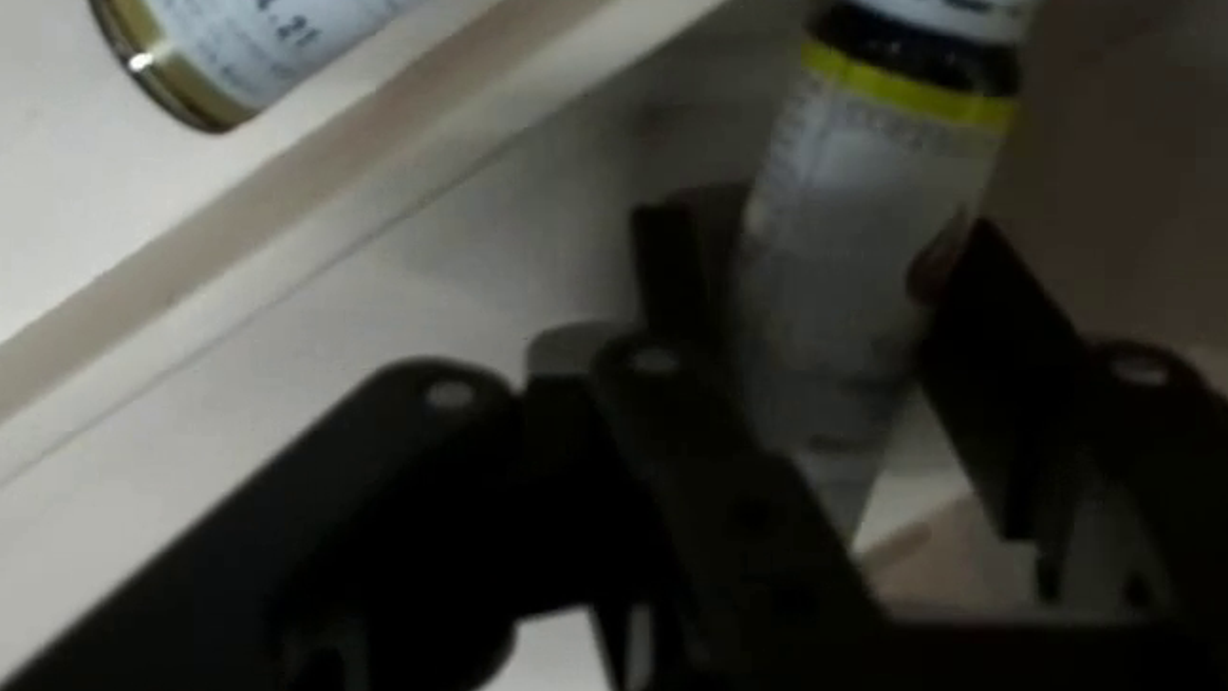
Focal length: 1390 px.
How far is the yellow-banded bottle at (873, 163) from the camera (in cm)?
14.4
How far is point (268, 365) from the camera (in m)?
0.173
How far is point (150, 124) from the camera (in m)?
0.163
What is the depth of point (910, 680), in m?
0.080
